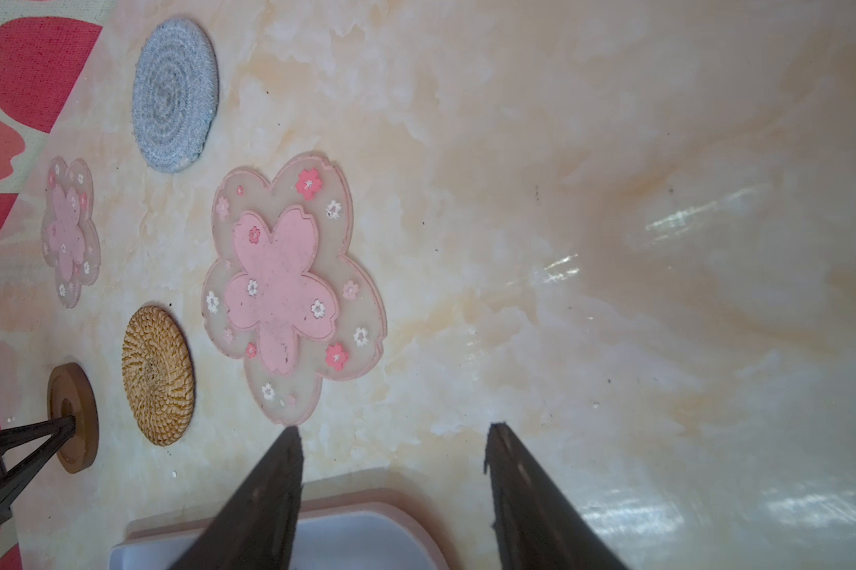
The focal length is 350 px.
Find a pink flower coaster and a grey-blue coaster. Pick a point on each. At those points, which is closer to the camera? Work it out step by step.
Pink flower coaster: at (291, 305), depth ≈ 20.8 cm
Grey-blue coaster: at (174, 92), depth ≈ 25.3 cm
Depths: 20.8 < 25.3
Closer: pink flower coaster
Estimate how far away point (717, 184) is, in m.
0.111
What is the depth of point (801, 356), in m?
0.103
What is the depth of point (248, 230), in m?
0.226
